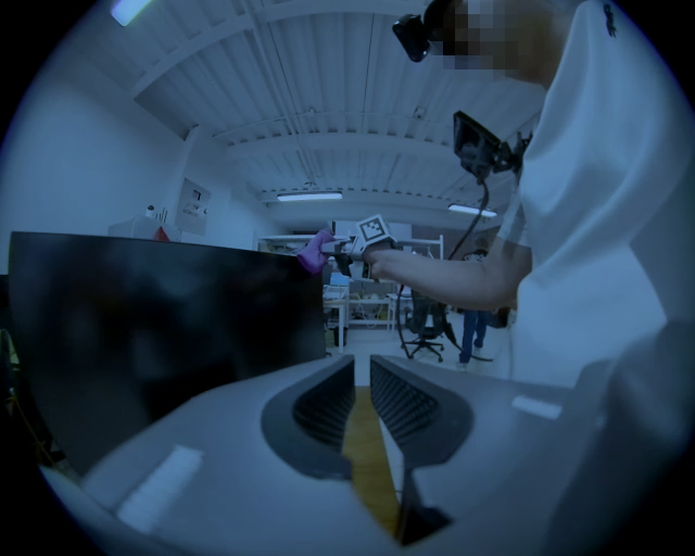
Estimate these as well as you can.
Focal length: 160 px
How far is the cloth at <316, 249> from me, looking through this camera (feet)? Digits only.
1.4
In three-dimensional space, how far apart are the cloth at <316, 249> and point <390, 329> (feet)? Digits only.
8.8
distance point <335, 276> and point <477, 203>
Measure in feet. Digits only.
11.6
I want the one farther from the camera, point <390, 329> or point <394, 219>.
point <394, 219>
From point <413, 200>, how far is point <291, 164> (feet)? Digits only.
7.8
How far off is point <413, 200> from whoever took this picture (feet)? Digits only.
10.1
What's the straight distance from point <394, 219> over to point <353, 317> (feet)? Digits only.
7.3
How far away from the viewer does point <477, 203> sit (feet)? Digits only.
9.8
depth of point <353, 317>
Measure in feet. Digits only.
10.0
